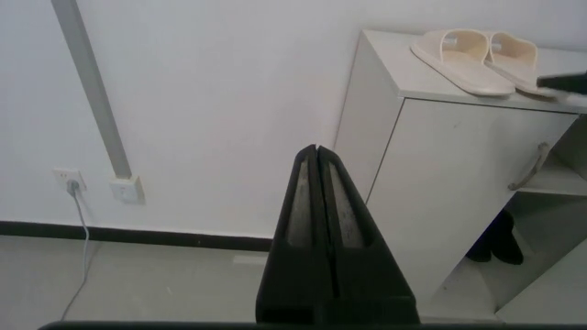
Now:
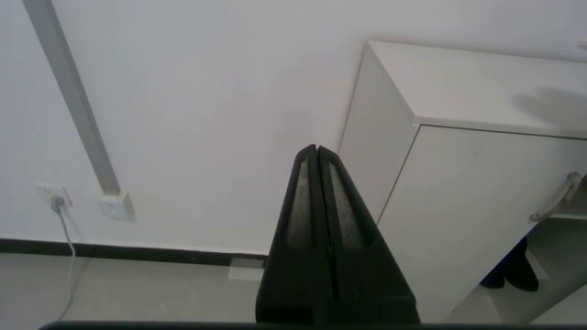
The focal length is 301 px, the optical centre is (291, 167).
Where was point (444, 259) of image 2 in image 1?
[432, 228]
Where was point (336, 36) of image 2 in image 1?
[333, 26]
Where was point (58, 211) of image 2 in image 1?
[73, 194]
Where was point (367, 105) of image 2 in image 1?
[362, 89]
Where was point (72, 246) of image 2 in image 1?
[87, 229]
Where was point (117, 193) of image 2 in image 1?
[129, 177]
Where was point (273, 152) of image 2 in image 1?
[276, 137]
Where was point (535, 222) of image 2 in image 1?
[512, 191]
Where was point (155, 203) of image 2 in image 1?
[164, 187]
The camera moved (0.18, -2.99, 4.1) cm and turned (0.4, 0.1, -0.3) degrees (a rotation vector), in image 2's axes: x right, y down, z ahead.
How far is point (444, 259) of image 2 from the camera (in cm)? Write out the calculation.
In image 1: (432, 228)
Lens distortion: small
With the camera's turn undone = (432, 228) rotated by (-0.4, -0.1, 0.3) degrees = (431, 231)
Shift in y = 231 - 259 = -28 px
Pixels from centre = 231 - 167 = 64 px
Depth = (focal length × move down - pixels from centre × move ahead) / shift = (301 × (-2.99) - 64 × 4.1) / (-28) = (-899.99 - 262.4) / (-28) = -1162.39 / (-28) = 41.5 cm
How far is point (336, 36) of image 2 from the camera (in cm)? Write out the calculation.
In image 1: (333, 26)
Lens distortion: small
With the camera's turn undone = (333, 26) rotated by (-0.4, -0.1, 0.3) degrees = (333, 29)
Shift in y = 29 - 36 = -7 px, too small to triangulate
Depth by eye ≈ 44.5 cm
